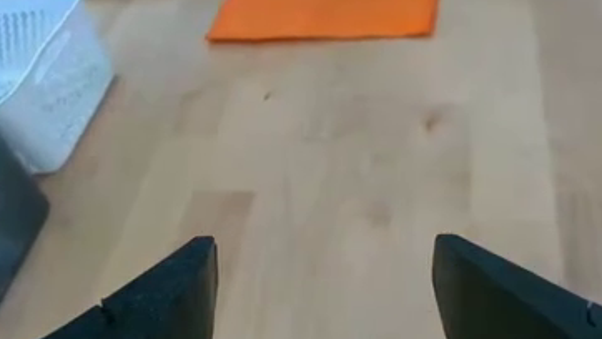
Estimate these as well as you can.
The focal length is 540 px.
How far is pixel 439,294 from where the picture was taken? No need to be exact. In this image, the depth of pixel 439,294 is roughly 0.11 m.
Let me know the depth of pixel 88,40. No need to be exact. Pixel 88,40 has a depth from the camera of 0.45 m.
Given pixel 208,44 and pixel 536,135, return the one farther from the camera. Comparing pixel 208,44 with pixel 536,135, the object at greater depth is pixel 208,44.
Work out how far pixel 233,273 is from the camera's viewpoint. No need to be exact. Looking through the camera, pixel 233,273 is about 0.34 m away.
